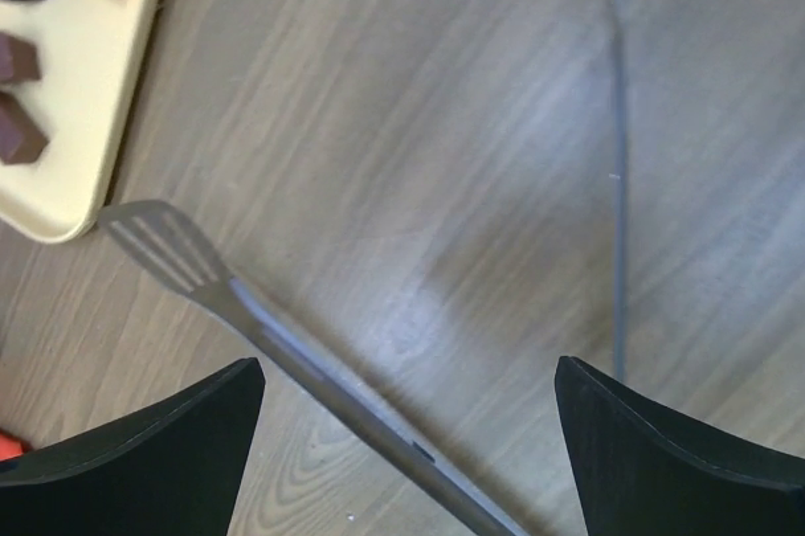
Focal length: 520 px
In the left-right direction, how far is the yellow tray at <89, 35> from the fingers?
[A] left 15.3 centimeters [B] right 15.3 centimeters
A
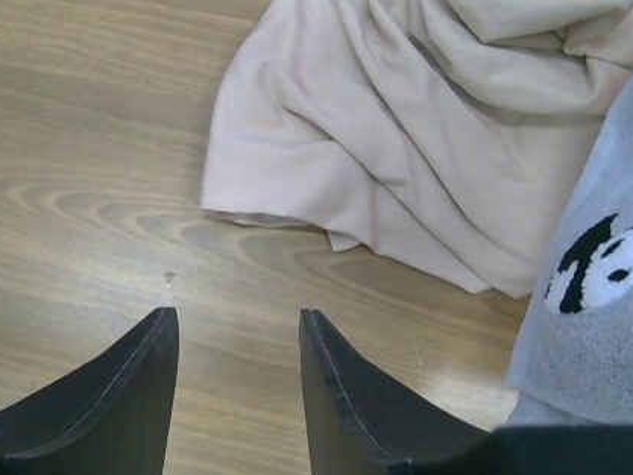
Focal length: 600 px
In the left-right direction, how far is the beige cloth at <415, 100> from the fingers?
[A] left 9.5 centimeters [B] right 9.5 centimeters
B
